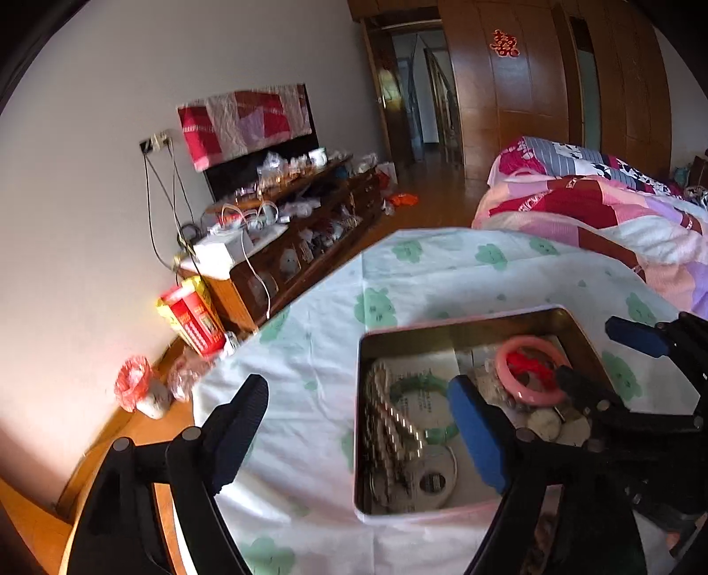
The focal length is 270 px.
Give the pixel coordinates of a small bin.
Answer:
(137,389)

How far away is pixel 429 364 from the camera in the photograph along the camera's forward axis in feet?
0.783

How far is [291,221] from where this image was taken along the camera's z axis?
3.920ft

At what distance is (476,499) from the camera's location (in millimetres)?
139

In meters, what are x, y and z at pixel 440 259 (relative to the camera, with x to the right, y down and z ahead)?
(0.114, -0.061, 0.354)

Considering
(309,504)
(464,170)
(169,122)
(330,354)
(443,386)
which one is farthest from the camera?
(464,170)

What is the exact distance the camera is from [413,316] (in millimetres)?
291

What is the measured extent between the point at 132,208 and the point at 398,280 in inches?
48.47

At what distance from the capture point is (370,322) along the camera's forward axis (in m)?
0.292

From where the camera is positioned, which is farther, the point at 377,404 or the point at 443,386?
the point at 443,386

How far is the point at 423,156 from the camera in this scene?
3.785m

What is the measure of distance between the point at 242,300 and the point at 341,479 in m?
0.985

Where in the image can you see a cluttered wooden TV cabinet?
(288, 239)

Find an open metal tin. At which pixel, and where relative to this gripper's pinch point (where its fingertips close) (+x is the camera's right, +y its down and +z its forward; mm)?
[443, 325], offset (72, -17, 89)

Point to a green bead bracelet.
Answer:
(438, 436)

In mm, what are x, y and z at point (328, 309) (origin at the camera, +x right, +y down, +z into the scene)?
(-32, 6, 315)

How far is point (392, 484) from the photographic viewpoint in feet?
0.526

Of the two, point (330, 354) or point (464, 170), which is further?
point (464, 170)

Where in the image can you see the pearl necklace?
[390,416]

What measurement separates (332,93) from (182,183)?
5.001ft

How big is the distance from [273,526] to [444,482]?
4.92 inches

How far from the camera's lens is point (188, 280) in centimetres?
110.6

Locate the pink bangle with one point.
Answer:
(529,398)
